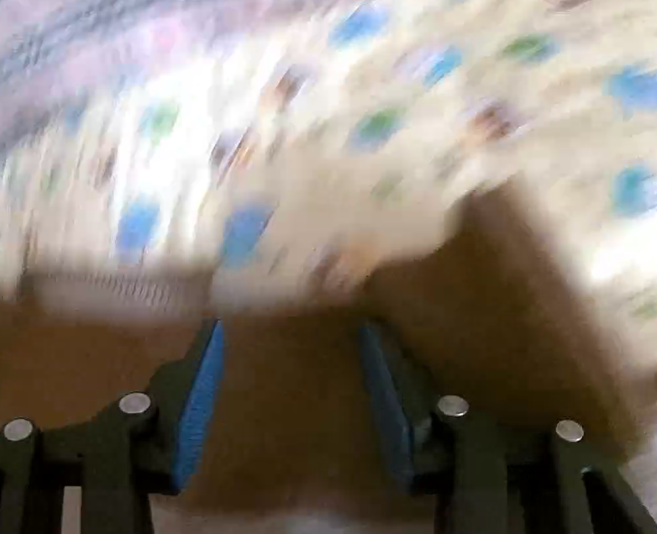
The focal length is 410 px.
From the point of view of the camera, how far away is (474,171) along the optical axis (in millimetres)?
155

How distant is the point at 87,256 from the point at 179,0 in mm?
191

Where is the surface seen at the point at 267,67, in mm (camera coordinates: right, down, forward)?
(-38, -127, 234)

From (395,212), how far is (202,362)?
3.87 inches

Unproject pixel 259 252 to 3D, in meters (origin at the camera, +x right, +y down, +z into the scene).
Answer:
(-0.033, -0.007, 0.191)

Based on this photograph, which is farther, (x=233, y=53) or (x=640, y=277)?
(x=233, y=53)

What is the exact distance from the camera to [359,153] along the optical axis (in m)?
0.185

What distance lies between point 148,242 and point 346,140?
0.413 feet

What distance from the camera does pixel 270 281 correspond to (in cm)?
17.9

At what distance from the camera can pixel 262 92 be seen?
22.9 centimetres

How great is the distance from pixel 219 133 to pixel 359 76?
0.296 feet

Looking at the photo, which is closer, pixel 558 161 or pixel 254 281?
pixel 558 161

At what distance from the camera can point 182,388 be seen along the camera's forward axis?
0.288 ft

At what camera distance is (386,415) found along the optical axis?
0.092 m

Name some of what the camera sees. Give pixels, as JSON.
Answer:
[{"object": "brown yoke", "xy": [297, 383]}]

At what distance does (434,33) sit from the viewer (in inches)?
7.76

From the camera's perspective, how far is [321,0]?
0.757ft

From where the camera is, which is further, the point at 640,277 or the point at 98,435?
the point at 640,277
